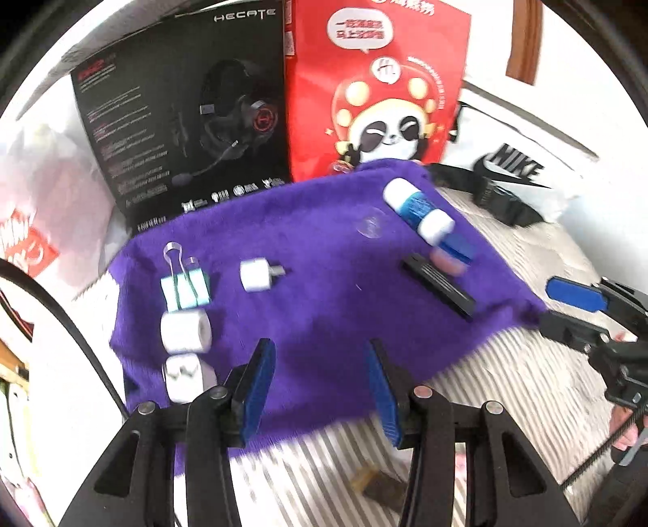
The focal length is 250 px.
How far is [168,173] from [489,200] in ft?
1.32

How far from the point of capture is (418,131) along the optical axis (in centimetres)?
26.0

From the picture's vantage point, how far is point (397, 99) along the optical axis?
21.5cm

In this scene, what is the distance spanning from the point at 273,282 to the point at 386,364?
138 millimetres

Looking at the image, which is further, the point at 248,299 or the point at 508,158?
the point at 508,158

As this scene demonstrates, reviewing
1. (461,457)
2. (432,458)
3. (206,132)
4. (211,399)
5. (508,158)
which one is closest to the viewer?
(432,458)

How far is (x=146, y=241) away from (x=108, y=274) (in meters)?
0.09

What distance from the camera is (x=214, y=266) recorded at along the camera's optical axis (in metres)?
0.22

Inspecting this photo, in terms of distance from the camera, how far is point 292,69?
168mm

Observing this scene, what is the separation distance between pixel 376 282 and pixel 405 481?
0.537ft

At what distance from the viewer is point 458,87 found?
0.22 m

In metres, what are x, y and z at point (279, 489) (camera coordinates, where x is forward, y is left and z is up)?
(0.121, 0.027, -0.139)

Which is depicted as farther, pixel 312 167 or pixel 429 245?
pixel 312 167

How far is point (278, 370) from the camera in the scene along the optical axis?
0.17 metres

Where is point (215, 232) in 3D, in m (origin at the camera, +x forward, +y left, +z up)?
(0.227, 0.103, 0.048)

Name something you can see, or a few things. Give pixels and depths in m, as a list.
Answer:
- white tape roll [186, 330]: 0.154 m
- blue-and-pink eraser [452, 253]: 0.196 m
- blue-and-white cylinder [419, 211]: 0.225 m
- black headset box [182, 113]: 0.168 m
- white plug adapter [256, 275]: 0.191 m
- white charger [184, 377]: 0.134 m

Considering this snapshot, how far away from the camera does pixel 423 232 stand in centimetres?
22.6

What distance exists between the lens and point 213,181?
24.2 cm
